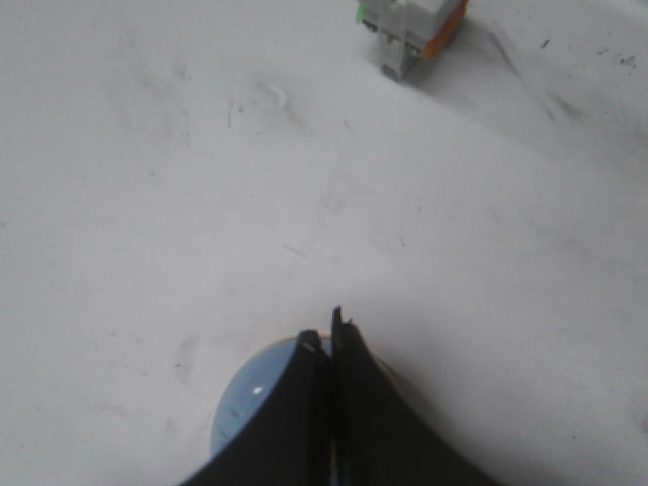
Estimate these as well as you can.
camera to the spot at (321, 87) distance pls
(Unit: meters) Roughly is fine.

0.20

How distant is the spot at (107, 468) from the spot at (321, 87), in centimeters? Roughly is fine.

16

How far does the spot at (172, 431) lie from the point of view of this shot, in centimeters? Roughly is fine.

17

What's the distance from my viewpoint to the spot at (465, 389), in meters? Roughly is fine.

0.17

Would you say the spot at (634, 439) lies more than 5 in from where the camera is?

Yep.

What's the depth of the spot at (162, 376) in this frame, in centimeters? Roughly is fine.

18

